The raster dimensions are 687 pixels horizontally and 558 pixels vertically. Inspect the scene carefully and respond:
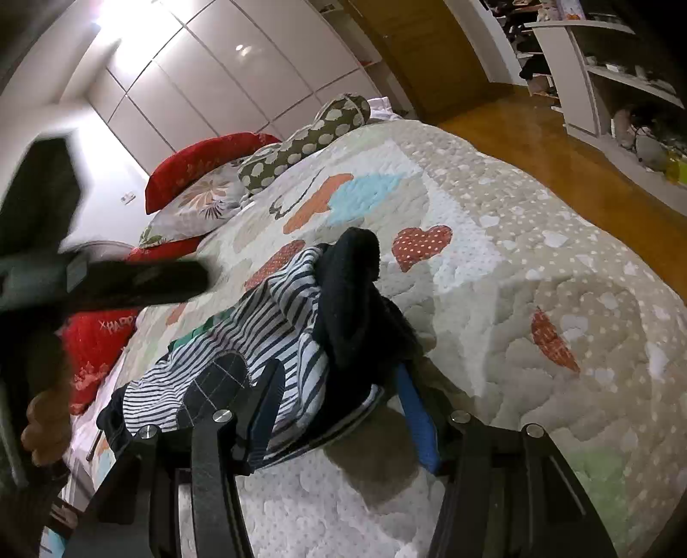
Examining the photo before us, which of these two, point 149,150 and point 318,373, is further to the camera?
point 149,150

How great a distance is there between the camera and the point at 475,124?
148.8 centimetres

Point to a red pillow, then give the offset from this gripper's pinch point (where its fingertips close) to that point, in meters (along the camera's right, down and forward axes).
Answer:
(202, 163), offset (-0.493, -0.512, 0.643)

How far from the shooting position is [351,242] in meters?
0.11

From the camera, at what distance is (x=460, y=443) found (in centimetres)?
6.1

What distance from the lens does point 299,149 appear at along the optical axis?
603mm

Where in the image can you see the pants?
(262, 339)

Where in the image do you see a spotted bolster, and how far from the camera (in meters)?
[301, 142], 0.593 meters

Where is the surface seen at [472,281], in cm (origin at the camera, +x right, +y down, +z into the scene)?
(7.2, -0.8, 13.1)

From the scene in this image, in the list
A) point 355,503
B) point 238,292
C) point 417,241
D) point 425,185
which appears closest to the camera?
point 355,503

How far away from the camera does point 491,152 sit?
115.8cm

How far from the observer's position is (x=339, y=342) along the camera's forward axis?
0.10m

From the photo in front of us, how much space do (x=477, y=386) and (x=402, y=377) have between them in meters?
0.03

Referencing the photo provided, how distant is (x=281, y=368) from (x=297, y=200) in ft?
1.09

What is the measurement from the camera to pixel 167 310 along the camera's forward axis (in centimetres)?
50.8

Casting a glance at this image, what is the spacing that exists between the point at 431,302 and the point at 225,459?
12.2 cm

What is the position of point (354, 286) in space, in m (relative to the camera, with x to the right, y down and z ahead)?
(0.006, -0.004, 0.103)

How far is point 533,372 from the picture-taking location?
0.267 feet

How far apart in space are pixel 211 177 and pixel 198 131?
60.34 inches

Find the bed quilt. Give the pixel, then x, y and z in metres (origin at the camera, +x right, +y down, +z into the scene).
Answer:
(537,266), at (0.104, -0.015, 0.110)

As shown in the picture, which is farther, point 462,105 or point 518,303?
point 462,105
